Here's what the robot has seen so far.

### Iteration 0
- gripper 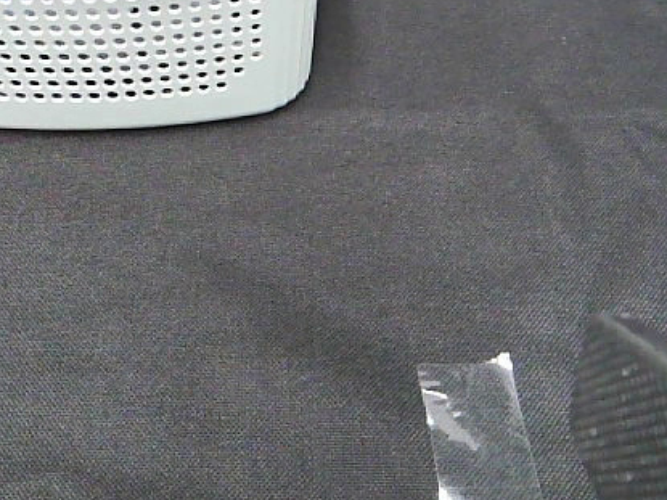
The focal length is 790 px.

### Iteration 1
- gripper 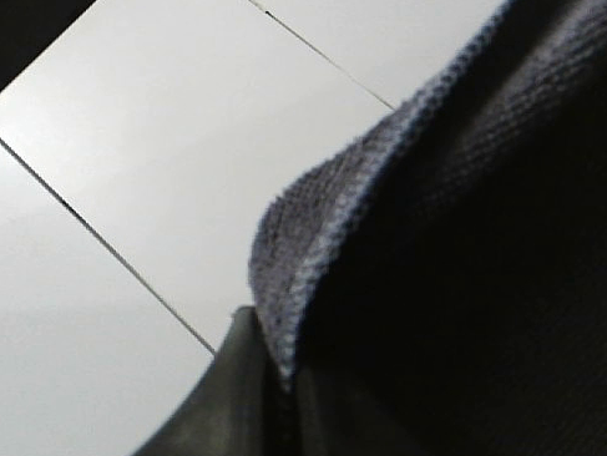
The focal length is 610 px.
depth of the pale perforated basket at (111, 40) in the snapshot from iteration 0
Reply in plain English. The pale perforated basket at (111, 40) in the snapshot from iteration 0 sits about 0.393 metres away.
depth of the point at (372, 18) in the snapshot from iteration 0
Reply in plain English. I'd say 0.516 metres.
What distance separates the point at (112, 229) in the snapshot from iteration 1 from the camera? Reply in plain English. That's 0.822 metres.
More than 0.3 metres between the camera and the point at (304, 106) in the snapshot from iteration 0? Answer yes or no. Yes
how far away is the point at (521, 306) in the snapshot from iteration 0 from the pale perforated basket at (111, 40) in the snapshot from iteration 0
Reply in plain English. They're about 0.246 metres apart.
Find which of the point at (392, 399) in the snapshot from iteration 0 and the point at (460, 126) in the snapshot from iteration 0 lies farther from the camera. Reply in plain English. That's the point at (460, 126) in the snapshot from iteration 0.
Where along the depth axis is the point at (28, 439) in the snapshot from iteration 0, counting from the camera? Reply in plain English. Roughly 0.355 metres from the viewpoint.
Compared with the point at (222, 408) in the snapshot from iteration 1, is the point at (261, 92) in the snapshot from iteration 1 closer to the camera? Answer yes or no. No
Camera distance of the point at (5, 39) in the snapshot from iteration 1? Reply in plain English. Its depth is about 2.596 metres.
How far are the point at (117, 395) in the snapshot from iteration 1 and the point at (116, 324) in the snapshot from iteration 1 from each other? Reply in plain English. ~0.086 metres
